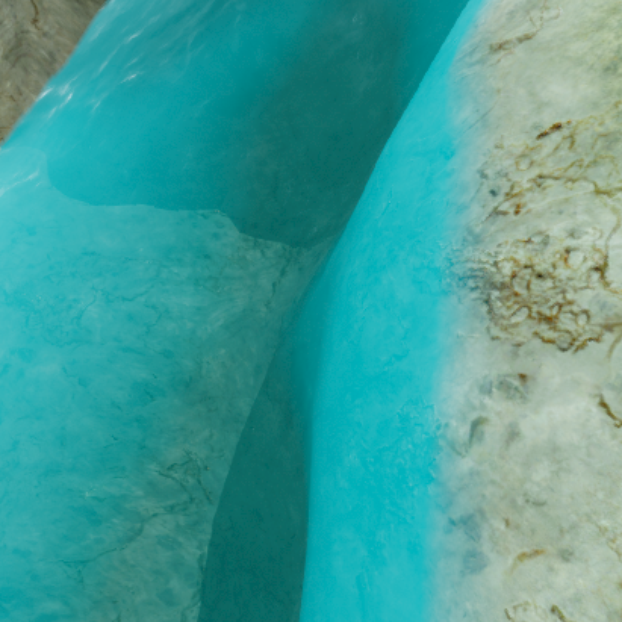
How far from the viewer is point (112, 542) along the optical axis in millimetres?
11518

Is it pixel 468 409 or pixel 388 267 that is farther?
pixel 388 267

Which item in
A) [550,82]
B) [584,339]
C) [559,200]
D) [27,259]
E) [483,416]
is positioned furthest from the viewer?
[27,259]

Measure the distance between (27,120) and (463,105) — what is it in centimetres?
1187

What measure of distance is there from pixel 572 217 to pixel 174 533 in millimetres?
11587

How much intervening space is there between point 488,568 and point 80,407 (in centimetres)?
1007

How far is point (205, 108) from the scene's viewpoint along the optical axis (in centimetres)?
1487

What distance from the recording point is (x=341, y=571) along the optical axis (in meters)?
5.45

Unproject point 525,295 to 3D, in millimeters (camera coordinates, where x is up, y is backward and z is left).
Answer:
(147, -4707, -2109)

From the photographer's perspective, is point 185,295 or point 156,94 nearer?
point 185,295

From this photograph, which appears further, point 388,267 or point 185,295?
point 185,295

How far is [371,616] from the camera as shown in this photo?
16.2 feet

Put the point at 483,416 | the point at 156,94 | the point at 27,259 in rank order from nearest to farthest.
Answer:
the point at 483,416 < the point at 27,259 < the point at 156,94

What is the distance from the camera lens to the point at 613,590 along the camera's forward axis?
11.4 ft

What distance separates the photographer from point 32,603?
34.9ft

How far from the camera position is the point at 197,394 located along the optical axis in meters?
12.4

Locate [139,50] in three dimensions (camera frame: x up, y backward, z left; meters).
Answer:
(7.39, -13.94, 4.85)

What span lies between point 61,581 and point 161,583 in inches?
89.8

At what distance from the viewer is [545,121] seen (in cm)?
531

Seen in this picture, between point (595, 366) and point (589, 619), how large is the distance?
1.92 m

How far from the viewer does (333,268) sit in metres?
9.30

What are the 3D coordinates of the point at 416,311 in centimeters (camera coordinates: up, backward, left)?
(0, -569, -125)

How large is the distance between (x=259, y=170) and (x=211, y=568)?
1116 cm
